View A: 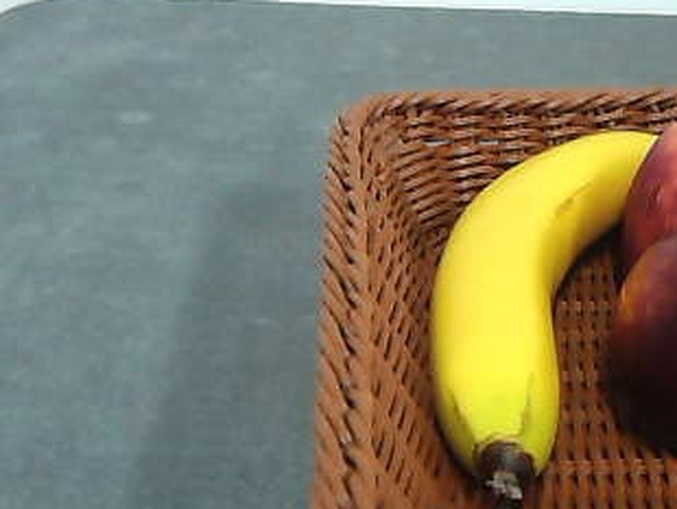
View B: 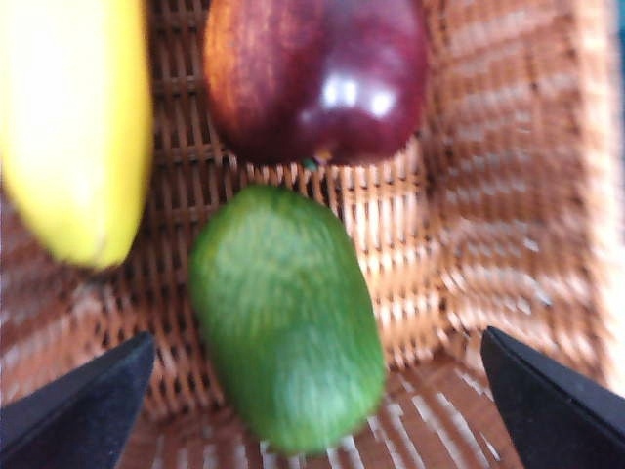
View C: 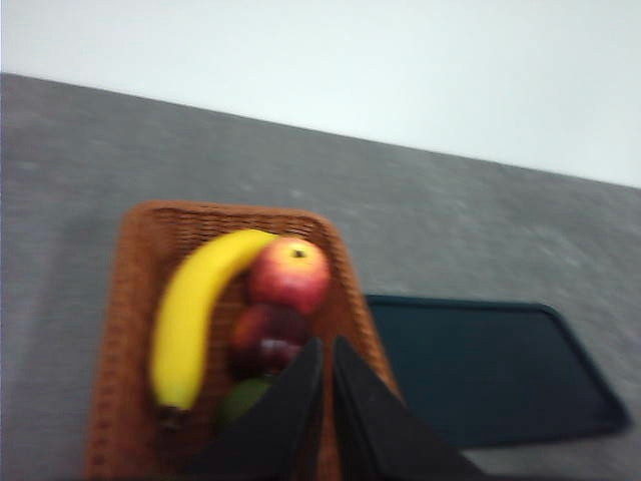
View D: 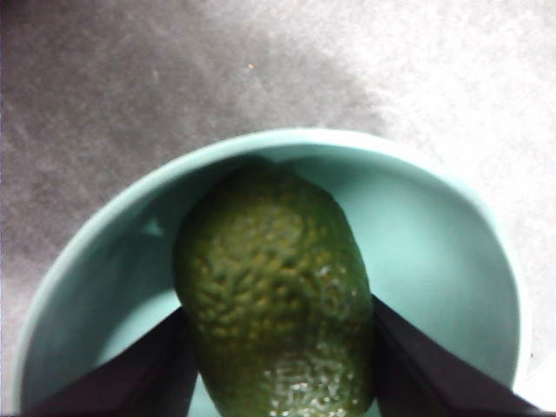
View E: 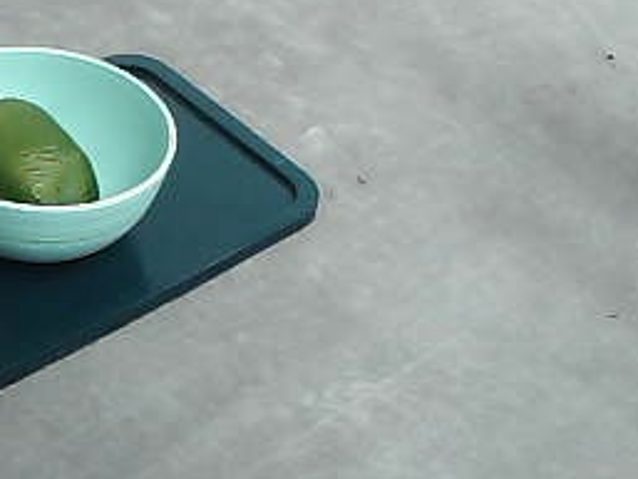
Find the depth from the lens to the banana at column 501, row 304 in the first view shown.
Roughly 285 mm

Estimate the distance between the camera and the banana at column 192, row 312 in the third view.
Roughly 345 mm

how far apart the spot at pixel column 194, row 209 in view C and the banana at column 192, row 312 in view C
Roughly 111 mm

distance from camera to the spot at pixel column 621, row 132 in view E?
Roughly 713 mm

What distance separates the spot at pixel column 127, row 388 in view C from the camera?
Roughly 287 mm

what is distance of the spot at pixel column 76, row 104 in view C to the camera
Roughly 616 mm

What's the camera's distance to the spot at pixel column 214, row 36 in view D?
Roughly 124 mm

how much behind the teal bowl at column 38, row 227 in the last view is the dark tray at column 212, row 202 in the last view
Roughly 94 mm

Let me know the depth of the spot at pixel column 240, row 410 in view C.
Roughly 291 mm

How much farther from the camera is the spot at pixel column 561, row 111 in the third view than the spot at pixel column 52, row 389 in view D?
729 mm

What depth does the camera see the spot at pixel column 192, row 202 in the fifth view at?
Roughly 573 mm

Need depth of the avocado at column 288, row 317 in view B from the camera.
Roughly 118 mm

